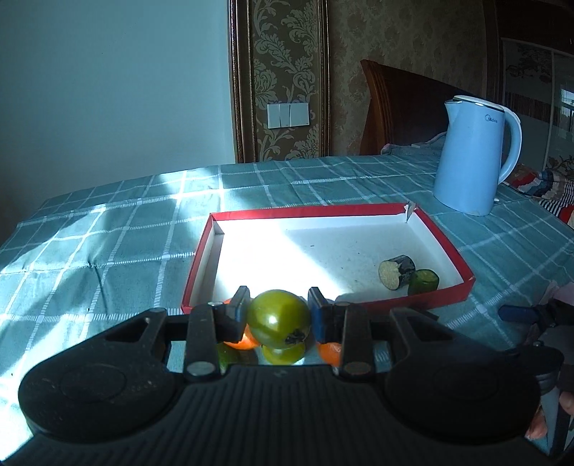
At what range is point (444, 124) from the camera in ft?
4.401

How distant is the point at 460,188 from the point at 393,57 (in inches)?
41.93

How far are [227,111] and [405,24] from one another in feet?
3.780

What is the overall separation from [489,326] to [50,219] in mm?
817

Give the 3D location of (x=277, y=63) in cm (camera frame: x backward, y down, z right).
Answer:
(-81.3, -56.9, -1.0)

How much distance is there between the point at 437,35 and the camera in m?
1.187

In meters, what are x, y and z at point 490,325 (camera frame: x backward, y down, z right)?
(-0.216, 0.111, 0.236)

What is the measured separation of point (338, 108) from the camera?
3.516ft

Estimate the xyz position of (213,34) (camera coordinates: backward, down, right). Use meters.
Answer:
(-0.703, -0.639, -0.220)

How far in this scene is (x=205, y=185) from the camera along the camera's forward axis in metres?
0.572

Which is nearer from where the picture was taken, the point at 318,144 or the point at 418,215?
the point at 418,215

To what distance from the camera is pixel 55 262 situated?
0.321m

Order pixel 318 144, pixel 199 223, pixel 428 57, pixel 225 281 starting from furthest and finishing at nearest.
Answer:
pixel 428 57 > pixel 318 144 > pixel 199 223 > pixel 225 281

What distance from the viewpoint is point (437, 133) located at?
1319 mm

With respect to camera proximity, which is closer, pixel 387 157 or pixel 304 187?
pixel 304 187

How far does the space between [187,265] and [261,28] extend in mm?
824

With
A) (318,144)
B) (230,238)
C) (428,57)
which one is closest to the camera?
(230,238)

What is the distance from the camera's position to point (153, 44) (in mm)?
637

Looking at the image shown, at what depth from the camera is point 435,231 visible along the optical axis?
0.336m

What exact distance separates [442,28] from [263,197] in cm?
184.9

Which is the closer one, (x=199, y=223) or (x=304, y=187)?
(x=199, y=223)

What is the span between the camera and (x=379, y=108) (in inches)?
40.68

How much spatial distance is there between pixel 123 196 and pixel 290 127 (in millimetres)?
642
